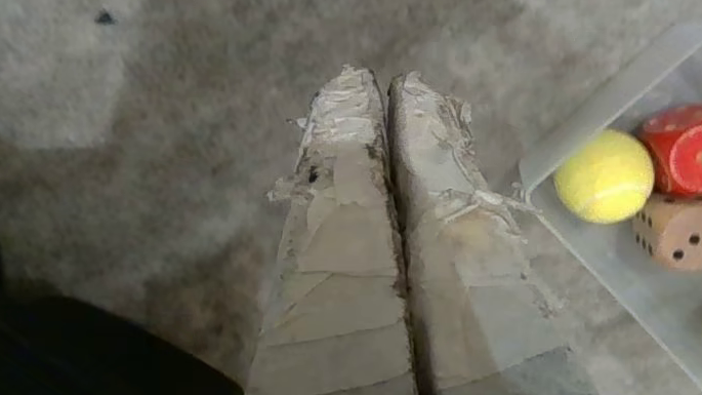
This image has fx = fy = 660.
Let me know the depth of the spot at pixel (495, 51). Measure in centimetres. Answer: 47.0
Give the depth of the spot at pixel (5, 267) relative to the camera. Measure in centimetres. Answer: 52.9
What's the depth of the spot at pixel (102, 238) in this frame, in centimetres? Answer: 52.0
So how far away from us is the spot at pixel (437, 74) in this picture, in centimetres? Answer: 47.4
Depth reading at the spot at pixel (199, 3), in centimetres? Answer: 46.2
What is the depth value of the spot at pixel (673, 274), in centimetres? Answer: 52.0
